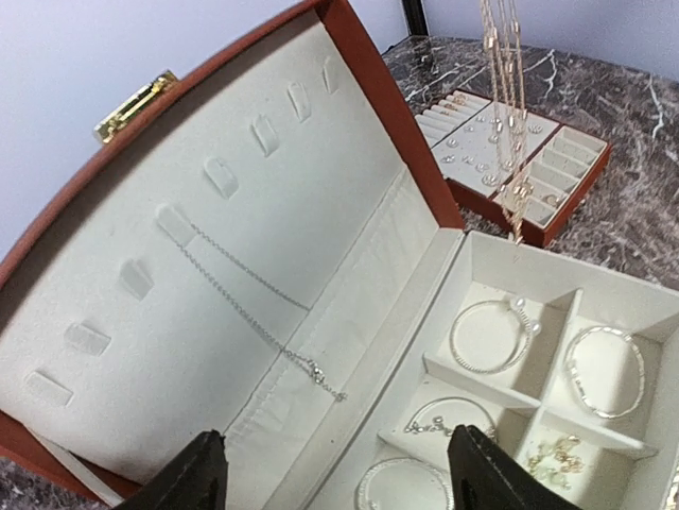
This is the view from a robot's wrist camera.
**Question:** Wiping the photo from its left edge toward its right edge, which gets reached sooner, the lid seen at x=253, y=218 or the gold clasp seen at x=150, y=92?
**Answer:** the gold clasp

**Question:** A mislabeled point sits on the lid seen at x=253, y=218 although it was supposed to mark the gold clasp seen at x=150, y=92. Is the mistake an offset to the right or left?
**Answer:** right

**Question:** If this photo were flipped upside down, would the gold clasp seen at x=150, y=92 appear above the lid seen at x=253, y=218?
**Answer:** no

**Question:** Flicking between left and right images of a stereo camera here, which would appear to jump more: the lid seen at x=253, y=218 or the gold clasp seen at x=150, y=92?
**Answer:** the gold clasp

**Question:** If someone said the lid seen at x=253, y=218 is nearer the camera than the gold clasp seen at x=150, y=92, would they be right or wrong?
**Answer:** wrong

